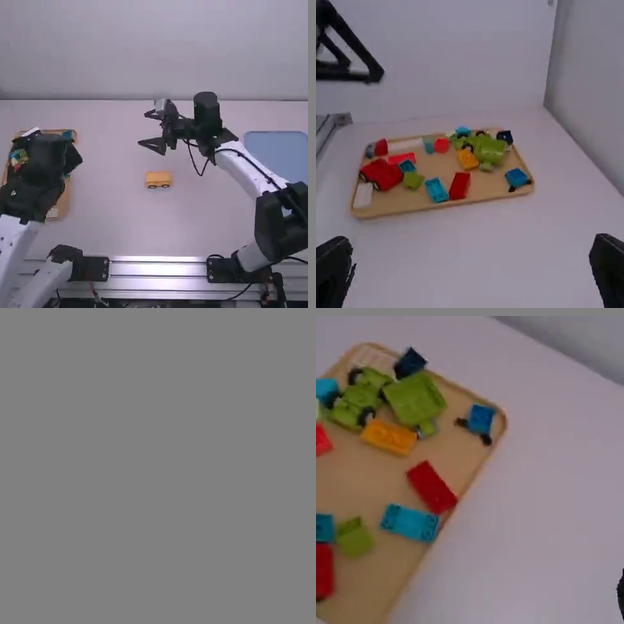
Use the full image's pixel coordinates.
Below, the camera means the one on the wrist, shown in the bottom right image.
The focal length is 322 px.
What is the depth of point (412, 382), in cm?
42.5
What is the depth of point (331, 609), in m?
0.342
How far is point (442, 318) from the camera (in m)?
0.544
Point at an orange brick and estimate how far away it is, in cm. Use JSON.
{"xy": [389, 437], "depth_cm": 41.5}
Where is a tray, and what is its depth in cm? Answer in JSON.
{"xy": [370, 485], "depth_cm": 40.5}
